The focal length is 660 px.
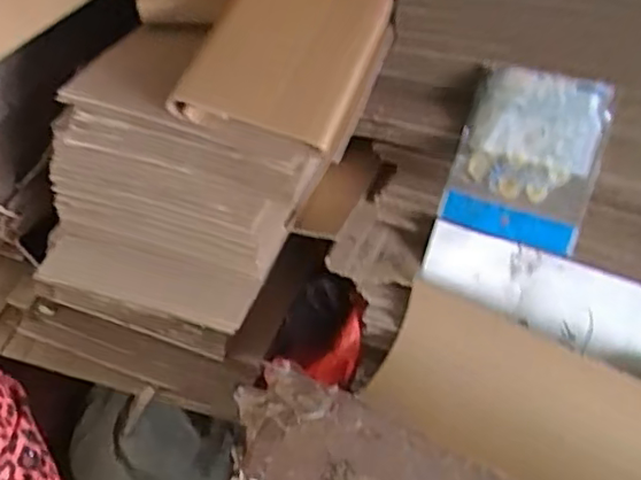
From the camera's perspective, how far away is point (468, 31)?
1.994 feet

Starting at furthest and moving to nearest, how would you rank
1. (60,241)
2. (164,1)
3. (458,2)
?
(60,241)
(164,1)
(458,2)

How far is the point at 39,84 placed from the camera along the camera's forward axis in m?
0.854

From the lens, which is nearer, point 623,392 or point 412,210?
point 623,392

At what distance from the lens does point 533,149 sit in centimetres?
63.6

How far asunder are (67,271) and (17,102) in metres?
0.234

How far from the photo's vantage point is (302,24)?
0.680m

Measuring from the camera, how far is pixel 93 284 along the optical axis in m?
0.876

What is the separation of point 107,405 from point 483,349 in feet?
2.298

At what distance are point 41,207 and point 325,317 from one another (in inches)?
17.55

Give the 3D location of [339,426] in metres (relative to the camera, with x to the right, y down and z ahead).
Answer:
(0.020, 0.196, 0.691)

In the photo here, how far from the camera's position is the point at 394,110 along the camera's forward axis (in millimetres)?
703

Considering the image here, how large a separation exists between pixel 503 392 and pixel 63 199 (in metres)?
0.570

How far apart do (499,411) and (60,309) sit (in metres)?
0.633

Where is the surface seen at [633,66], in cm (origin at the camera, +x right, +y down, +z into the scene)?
(28.2, -15.7, 59.2)

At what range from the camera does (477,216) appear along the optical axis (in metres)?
0.685

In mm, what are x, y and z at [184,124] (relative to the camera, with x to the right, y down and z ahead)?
(-135, -115, 652)

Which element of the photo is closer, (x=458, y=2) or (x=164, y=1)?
(x=458, y=2)

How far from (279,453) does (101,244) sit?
363mm

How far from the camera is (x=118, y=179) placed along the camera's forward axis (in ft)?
2.505

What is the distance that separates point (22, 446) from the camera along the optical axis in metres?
0.317

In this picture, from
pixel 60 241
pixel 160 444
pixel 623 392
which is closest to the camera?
pixel 623 392
